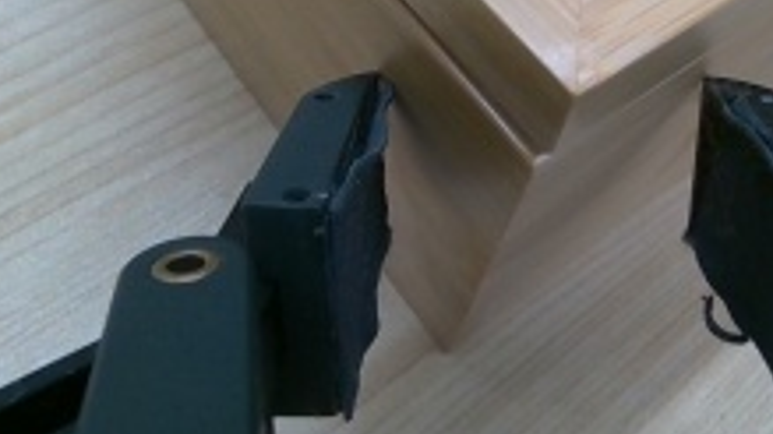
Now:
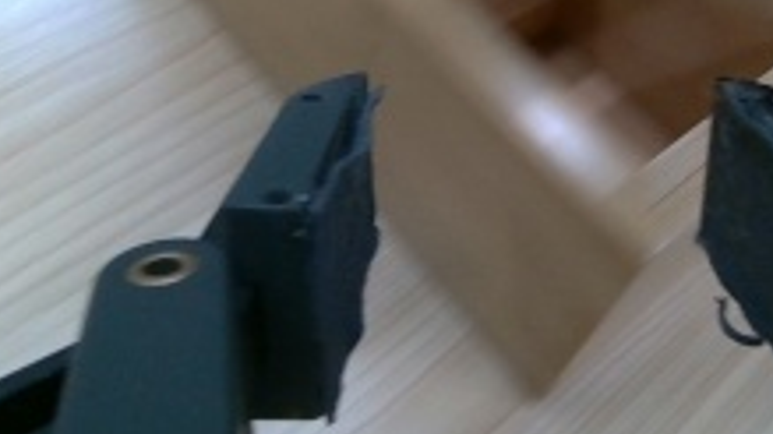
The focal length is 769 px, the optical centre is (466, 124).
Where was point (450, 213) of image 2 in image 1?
hidden
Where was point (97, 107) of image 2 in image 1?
out of view
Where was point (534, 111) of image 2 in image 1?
moved
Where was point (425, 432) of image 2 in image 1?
hidden
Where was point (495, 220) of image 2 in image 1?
hidden
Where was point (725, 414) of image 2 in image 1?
[683, 371]
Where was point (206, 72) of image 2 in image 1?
out of view
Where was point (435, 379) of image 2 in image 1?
hidden
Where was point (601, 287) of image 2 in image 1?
[495, 209]
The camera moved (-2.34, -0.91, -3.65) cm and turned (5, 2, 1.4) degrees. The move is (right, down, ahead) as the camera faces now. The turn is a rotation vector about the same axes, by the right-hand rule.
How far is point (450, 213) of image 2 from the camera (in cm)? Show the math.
In image 1: hidden, so can't triangulate
Depth ≈ 16.9 cm
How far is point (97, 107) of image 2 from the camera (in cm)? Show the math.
In image 1: out of view, so can't triangulate
Depth ≈ 20.5 cm
